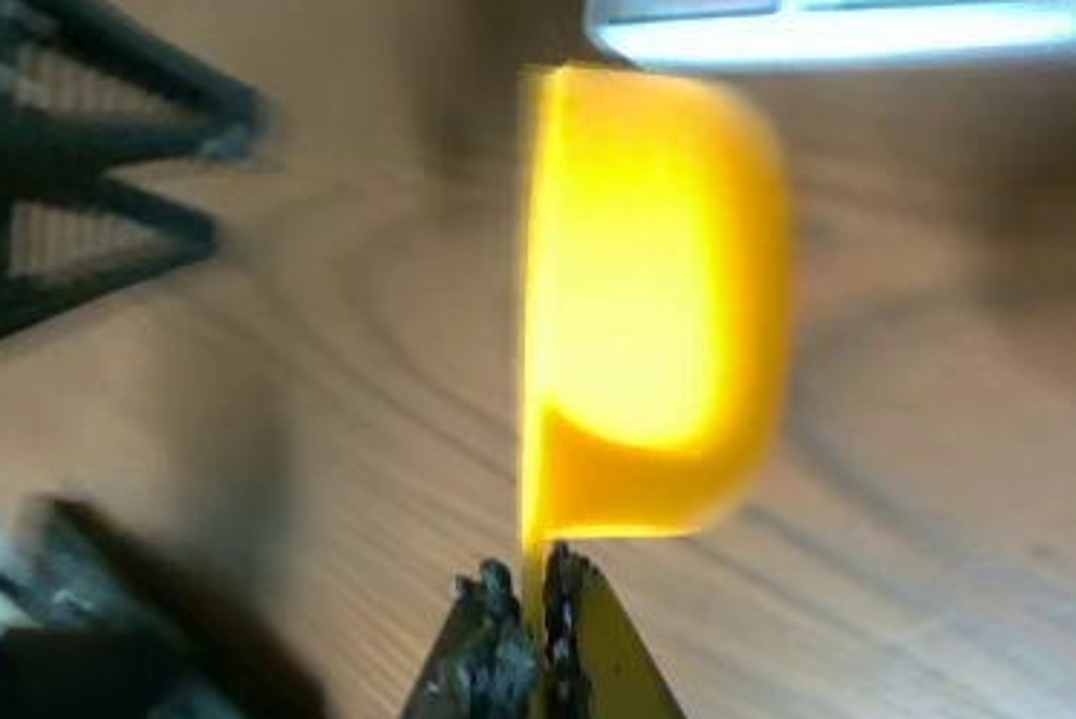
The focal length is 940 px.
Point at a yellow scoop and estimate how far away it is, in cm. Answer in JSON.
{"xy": [662, 218], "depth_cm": 10.0}
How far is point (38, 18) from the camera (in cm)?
21.9
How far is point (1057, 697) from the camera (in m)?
0.183
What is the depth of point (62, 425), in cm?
59.1
